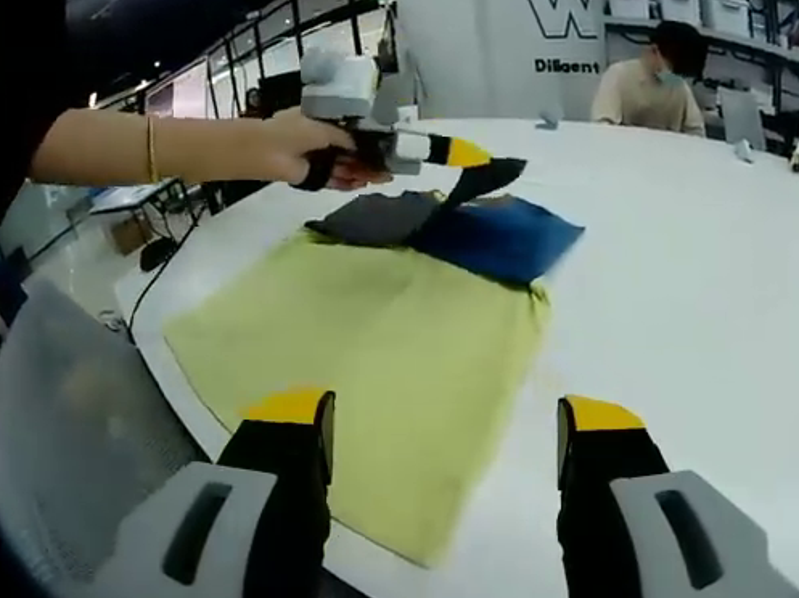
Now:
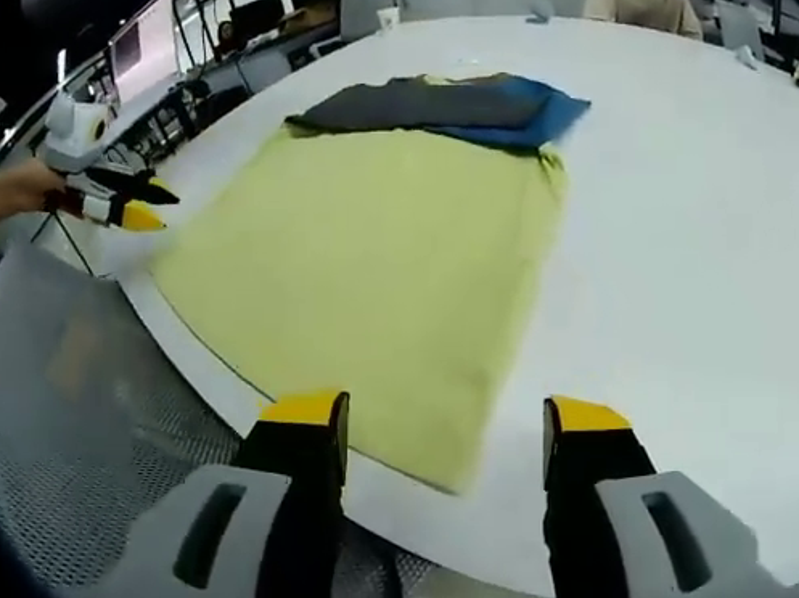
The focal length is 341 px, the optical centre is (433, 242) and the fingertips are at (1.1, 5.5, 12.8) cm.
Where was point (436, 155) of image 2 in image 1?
[436, 281]
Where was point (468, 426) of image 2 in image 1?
[442, 517]
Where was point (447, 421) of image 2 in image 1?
[424, 512]
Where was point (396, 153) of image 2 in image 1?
[401, 273]
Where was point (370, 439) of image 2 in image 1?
[354, 514]
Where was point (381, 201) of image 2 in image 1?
[385, 322]
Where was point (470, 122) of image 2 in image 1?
[471, 250]
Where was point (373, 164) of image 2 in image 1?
[381, 284]
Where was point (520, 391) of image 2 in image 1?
[489, 495]
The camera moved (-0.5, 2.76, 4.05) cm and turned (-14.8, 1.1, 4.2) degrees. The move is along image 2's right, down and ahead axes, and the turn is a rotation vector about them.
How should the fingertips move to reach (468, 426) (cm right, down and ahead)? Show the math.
In image 1: (442, 517)
Lens distortion: too large to triangulate
Estimated depth ~ 13.5 cm
Right of the camera ~ 1.5 cm
Down from the camera ~ 8.1 cm
From the fingertips = (right, down, depth) - fingertips = (1.5, 8.1, 13.5) - (1.1, 5.5, 12.8) = (0.4, 2.6, 0.7) cm
Between the fingers? no
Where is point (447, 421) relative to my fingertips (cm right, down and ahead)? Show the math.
In image 1: (424, 512)
Lens distortion: too large to triangulate
Estimated depth ~ 13.8 cm
Right of the camera ~ 0.6 cm
Down from the camera ~ 8.0 cm
From the fingertips = (right, down, depth) - fingertips = (0.6, 8.0, 13.8) - (1.1, 5.5, 12.8) = (-0.5, 2.5, 1.0) cm
Between the fingers? no
